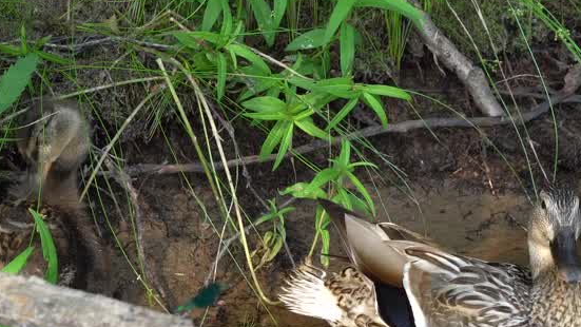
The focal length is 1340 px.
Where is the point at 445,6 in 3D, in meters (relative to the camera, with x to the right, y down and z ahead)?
(0.68, -0.69, 5.87)

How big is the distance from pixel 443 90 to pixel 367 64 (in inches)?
17.3

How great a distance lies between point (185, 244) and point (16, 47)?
3.44 feet

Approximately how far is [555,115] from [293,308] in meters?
1.47

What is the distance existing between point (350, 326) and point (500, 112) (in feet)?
4.61

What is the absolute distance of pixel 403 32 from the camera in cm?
580

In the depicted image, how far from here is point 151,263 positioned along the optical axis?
530cm

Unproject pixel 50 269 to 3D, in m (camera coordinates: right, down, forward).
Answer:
(-0.74, 0.33, 4.21)

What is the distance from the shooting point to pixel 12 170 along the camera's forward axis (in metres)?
5.27

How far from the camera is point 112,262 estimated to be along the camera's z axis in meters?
5.21

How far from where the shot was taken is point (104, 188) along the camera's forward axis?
533 cm

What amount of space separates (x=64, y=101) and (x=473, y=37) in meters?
1.97

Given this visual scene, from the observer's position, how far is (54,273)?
4.23 metres

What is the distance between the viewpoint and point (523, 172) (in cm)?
597

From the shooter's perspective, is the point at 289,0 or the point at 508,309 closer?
the point at 508,309

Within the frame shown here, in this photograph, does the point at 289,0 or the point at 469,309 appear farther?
the point at 289,0

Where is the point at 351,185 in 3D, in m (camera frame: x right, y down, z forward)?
(0.27, 0.10, 5.95)

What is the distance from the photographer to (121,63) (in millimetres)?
5239

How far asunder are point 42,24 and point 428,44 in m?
1.60

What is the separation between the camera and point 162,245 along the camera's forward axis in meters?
5.39
